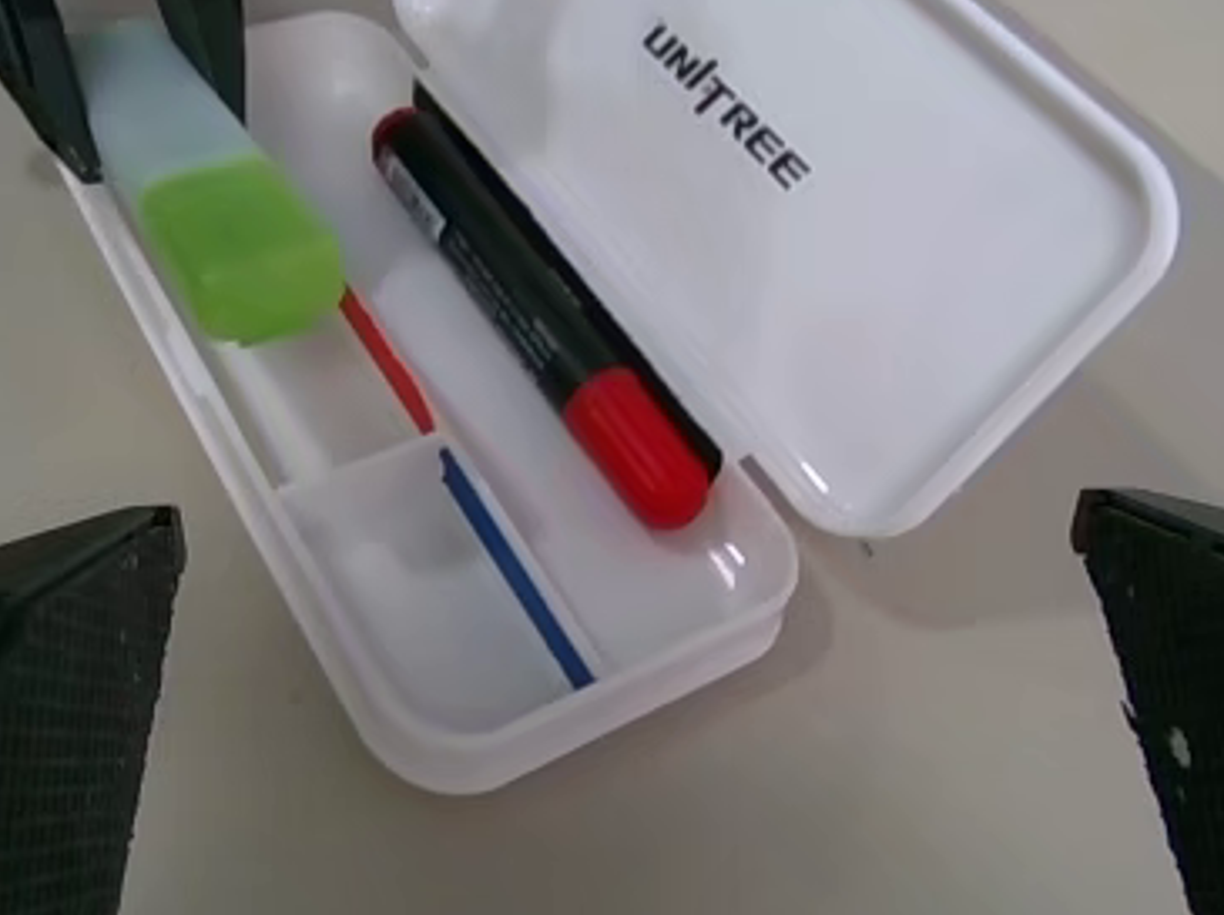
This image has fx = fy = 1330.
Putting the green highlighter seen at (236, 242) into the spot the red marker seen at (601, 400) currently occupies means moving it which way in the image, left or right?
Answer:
right
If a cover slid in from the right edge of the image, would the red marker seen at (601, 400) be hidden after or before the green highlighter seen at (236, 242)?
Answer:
before
